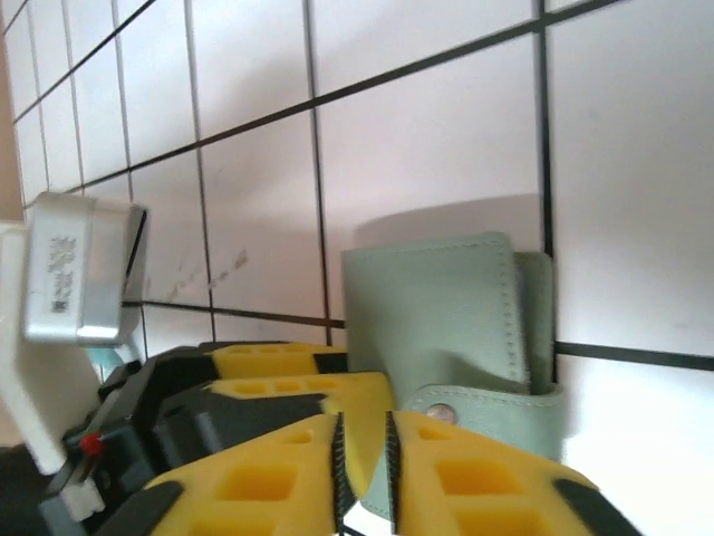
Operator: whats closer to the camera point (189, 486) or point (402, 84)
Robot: Point (189, 486)
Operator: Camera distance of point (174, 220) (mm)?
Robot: 290 millimetres
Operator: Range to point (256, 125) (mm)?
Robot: 226 millimetres
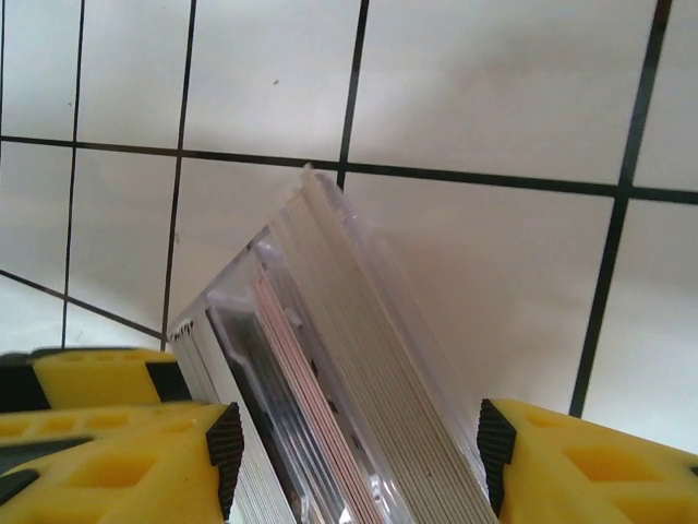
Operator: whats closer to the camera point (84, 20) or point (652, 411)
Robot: Point (652, 411)
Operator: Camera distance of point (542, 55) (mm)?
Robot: 138 millimetres
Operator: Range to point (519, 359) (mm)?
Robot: 146 millimetres
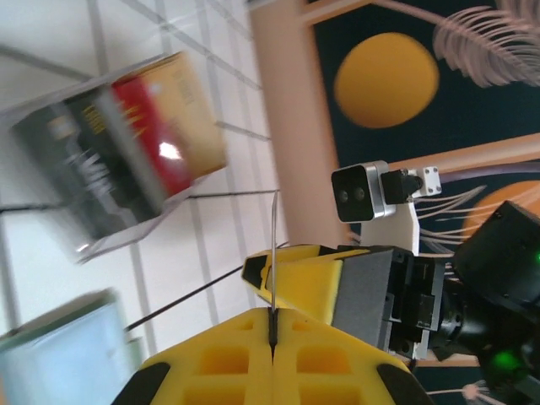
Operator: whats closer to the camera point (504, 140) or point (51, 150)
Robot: Point (51, 150)
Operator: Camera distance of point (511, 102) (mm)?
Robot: 568 millimetres
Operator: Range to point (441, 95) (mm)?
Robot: 605 millimetres
